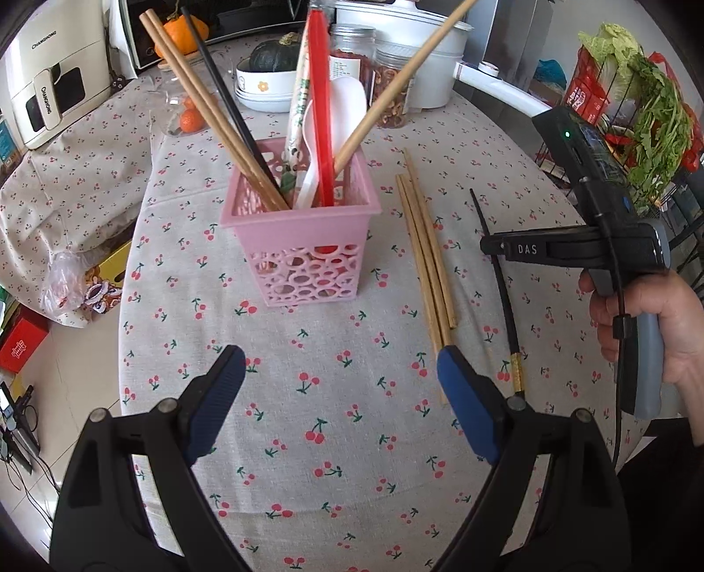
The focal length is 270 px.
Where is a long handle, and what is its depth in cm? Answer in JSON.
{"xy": [409, 70], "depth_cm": 10.2}
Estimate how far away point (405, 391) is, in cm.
17.3
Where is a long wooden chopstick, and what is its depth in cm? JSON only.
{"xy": [443, 279], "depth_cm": 21.3}
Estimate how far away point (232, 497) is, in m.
0.125
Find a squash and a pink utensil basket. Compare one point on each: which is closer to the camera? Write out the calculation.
Squash: at (272, 54), depth ≈ 28.5 cm
Pink utensil basket: at (304, 257), depth ≈ 15.2 cm
Comparison: 15.2 < 28.5
Answer: pink utensil basket
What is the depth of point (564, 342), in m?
0.188
